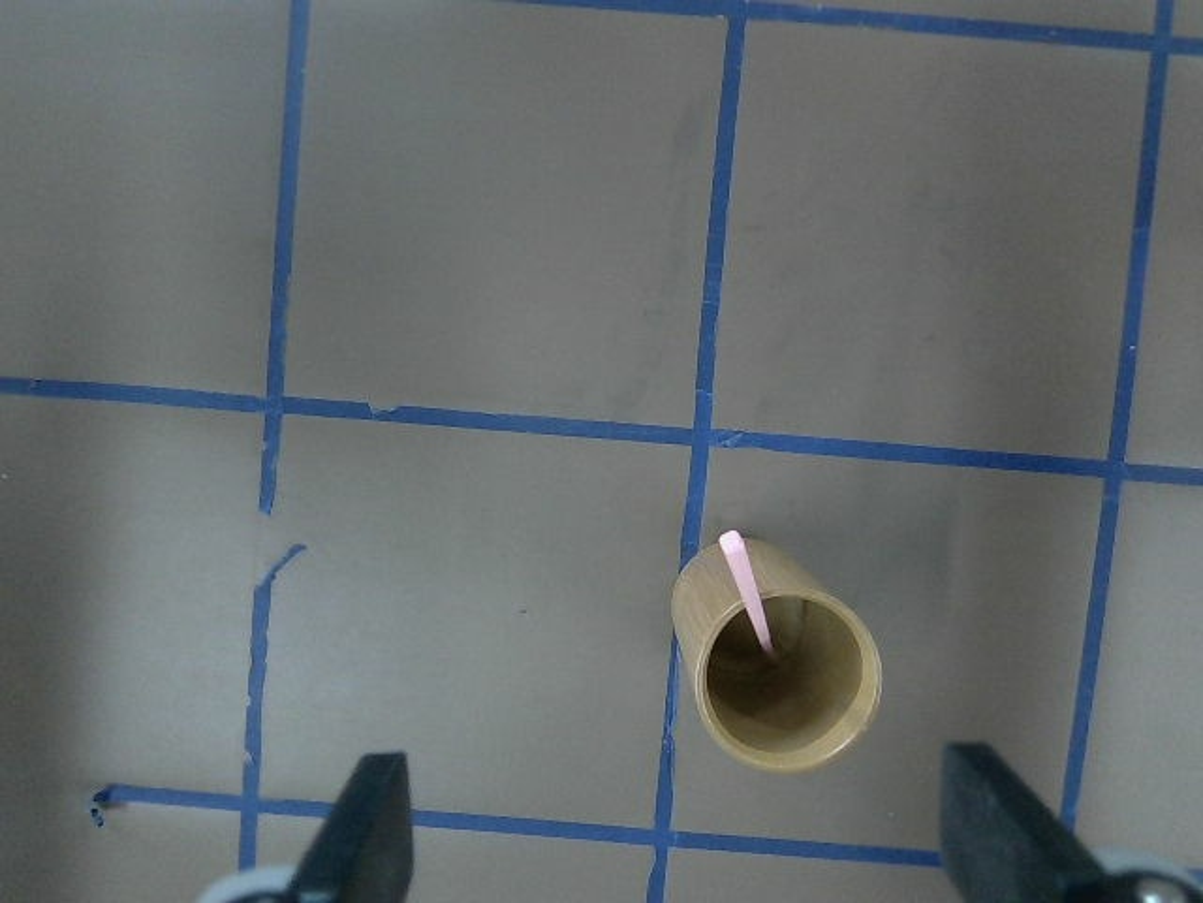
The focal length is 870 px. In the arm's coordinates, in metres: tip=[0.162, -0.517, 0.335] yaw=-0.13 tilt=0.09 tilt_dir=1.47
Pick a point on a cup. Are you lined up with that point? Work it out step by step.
Cup: at (792, 710)
Going straight down, the gripper lands at: (630, 538)
Error right in the picture ≈ 0.075 m
Error up in the picture ≈ -0.075 m
Picture right, in the arm's axes = (cos(yaw), sin(yaw)) = (cos(-0.13), sin(-0.13)) = (0.992, -0.130)
Picture up, in the arm's axes = (-sin(yaw), cos(yaw)) = (0.130, 0.992)
Move = error right * picture right + error up * picture up = 0.075 * (0.992, -0.130) + (-0.075) * (0.130, 0.992) = (0.065, -0.084) m
New position = tip + move = (0.162, -0.517) + (0.065, -0.084) = (0.227, -0.601) m
Length of the move = sqrt(0.065^2 + (-0.084)^2) = 0.106 m
Lined up (within 0.02 m)? 0.106 >= 0.02, so no
